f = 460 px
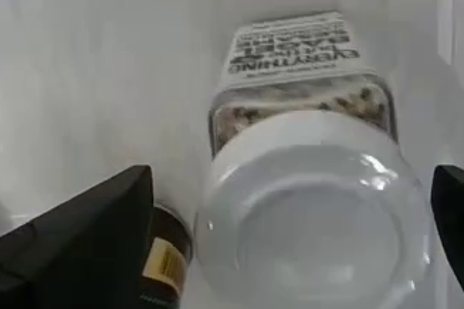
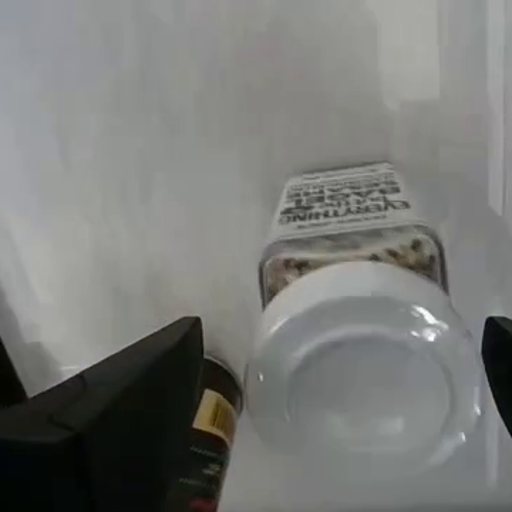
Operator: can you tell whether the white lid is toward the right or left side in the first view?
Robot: right
